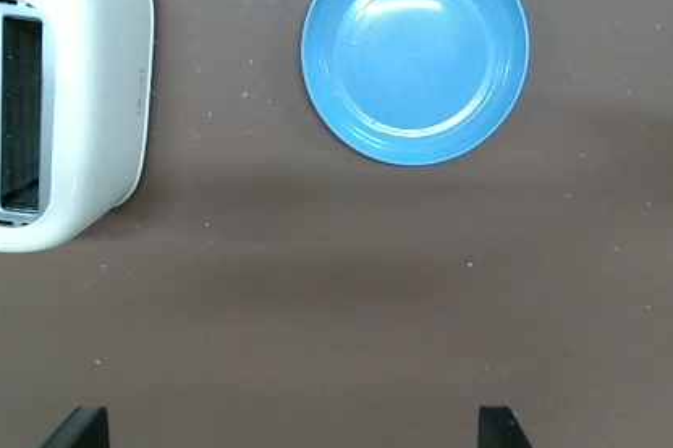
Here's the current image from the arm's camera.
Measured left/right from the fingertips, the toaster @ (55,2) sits seven inches to the left.
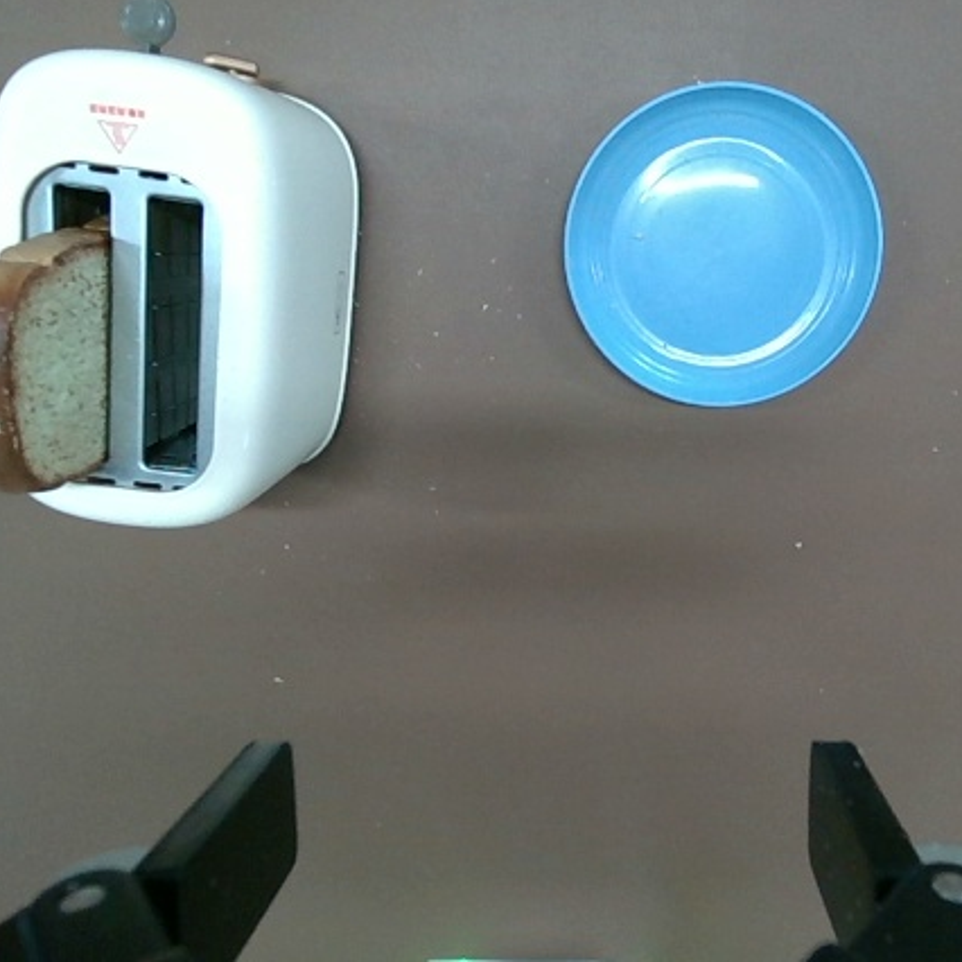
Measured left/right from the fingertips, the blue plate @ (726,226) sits three inches to the right.
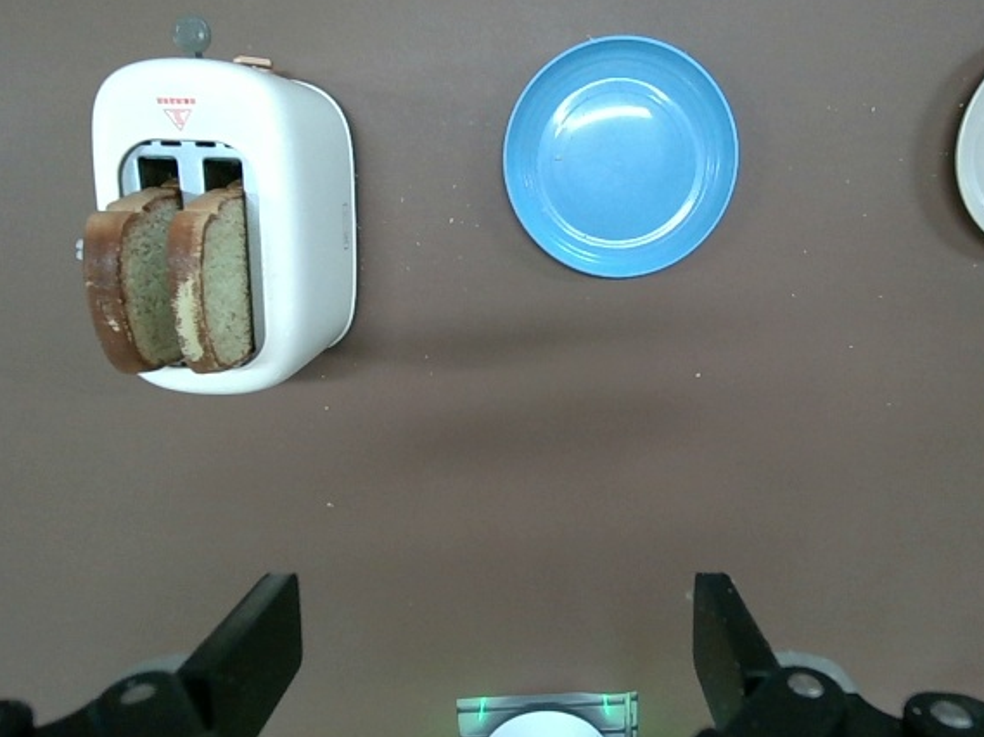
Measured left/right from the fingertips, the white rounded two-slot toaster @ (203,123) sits eight inches to the left.
